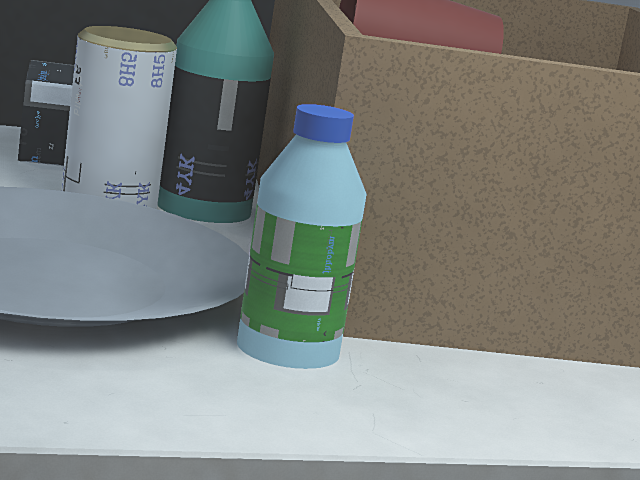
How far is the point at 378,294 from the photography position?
2.666 feet

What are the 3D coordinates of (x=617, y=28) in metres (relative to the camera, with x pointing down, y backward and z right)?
(-0.174, -1.184, 0.245)

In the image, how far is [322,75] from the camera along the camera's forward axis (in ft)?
2.744

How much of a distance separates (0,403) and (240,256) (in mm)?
235

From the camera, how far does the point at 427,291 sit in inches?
32.10

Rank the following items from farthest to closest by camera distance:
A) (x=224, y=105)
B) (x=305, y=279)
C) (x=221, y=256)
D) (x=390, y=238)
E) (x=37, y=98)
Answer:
(x=37, y=98) → (x=224, y=105) → (x=221, y=256) → (x=390, y=238) → (x=305, y=279)

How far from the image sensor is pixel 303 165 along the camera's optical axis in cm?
73.8

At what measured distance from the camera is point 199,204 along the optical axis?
99.6cm

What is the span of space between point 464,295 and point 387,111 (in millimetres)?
117

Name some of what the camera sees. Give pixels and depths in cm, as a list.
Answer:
- can (119, 114): 94.1 cm

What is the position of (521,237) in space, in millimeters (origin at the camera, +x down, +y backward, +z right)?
(-1, -812, 114)

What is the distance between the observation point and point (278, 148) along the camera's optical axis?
1.014 m

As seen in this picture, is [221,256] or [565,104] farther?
[221,256]

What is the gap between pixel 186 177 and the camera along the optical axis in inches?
39.09

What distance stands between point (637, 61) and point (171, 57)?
0.403 metres

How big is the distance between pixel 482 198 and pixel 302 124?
0.123 meters

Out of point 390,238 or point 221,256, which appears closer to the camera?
point 390,238

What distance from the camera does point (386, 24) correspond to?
39.28 inches
